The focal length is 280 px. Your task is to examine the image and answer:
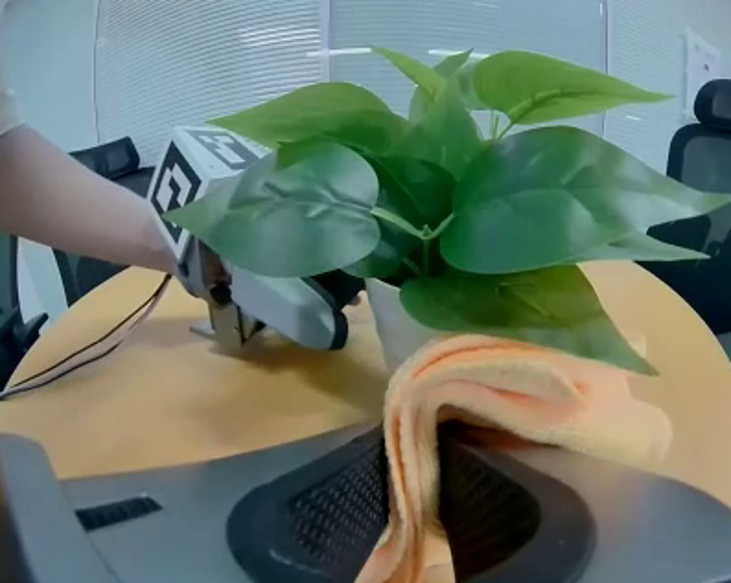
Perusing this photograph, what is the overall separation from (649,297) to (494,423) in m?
0.40

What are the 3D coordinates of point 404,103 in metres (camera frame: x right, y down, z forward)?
(0.116, -0.657, 0.852)

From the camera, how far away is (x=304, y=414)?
0.620 feet

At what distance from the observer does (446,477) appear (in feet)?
0.30

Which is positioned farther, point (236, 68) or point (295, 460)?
point (236, 68)

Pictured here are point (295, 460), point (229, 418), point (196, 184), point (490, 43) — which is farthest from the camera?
point (490, 43)

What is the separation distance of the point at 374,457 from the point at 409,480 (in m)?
0.02

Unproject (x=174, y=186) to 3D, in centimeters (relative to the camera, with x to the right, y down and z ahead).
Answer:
(-13.2, -6.9, 17.0)

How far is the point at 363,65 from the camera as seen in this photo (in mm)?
804

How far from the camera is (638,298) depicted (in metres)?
0.28

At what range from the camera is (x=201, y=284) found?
0.595 feet

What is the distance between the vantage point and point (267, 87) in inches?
33.65

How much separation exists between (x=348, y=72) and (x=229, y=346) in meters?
0.99

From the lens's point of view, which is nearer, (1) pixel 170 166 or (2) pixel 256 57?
(1) pixel 170 166

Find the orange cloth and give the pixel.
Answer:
[512, 385]

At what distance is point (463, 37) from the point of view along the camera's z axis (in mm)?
723

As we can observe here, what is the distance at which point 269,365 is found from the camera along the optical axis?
23.5 centimetres

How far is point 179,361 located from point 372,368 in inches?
7.36
